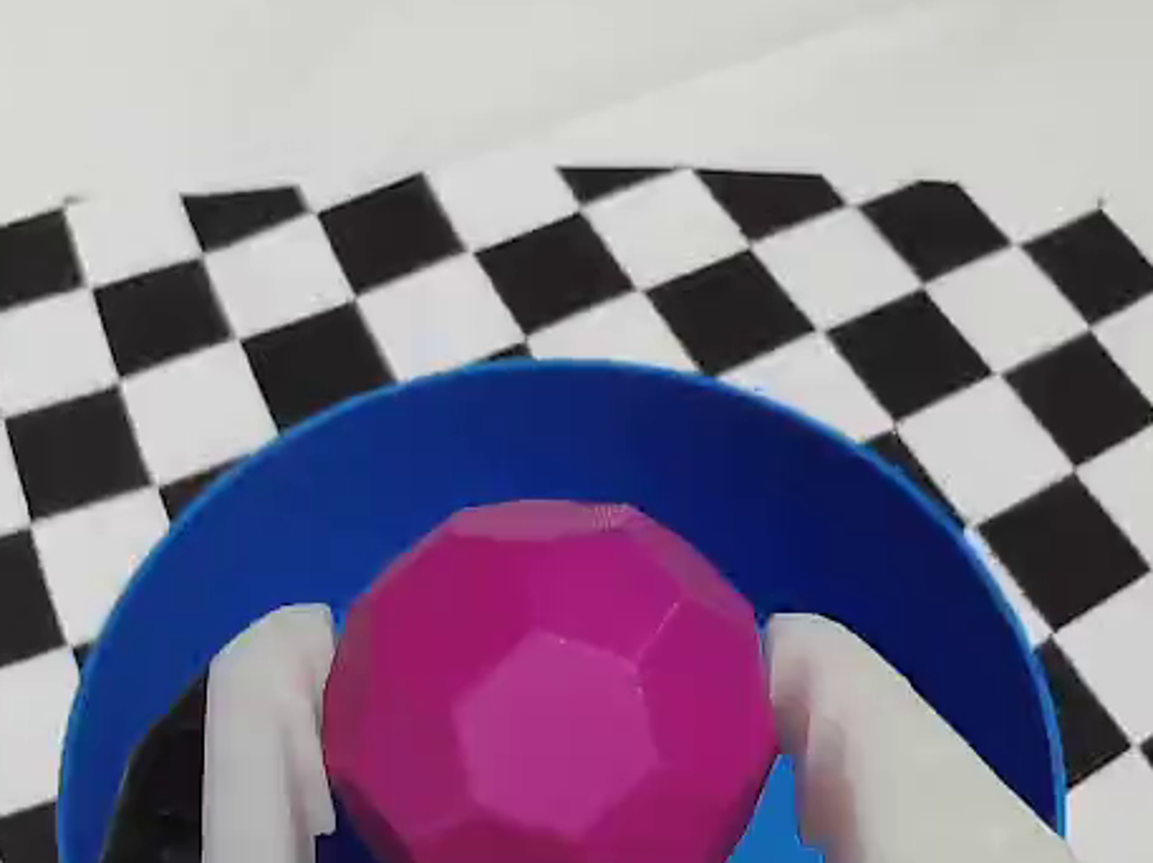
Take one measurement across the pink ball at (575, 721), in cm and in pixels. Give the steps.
Real span ≈ 3.6 cm
Edge pixels: (326, 721), (770, 721)
Span in the image = 770 − 326 = 444 px
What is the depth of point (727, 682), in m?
0.108
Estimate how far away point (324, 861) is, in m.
0.158
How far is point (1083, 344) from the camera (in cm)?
20.7
